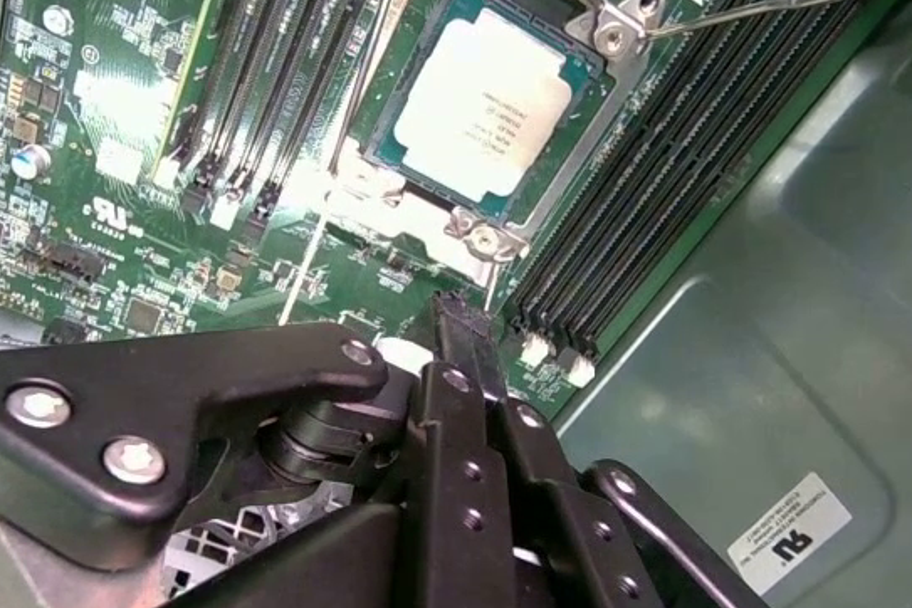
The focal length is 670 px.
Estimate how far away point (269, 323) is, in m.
0.249
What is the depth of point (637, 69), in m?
0.196
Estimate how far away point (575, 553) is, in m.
0.091
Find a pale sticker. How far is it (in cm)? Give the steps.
Position in the image: (808, 518)
Edge pixels: (768, 513), (807, 556)
Span in the image = √((807 - 768)² + (556 - 513)²) = 58 px
True span ≈ 1.4 cm
Distance from the camera = focal length × true span / span in the image = 670 × 1.4 / 58 = 16.2 cm
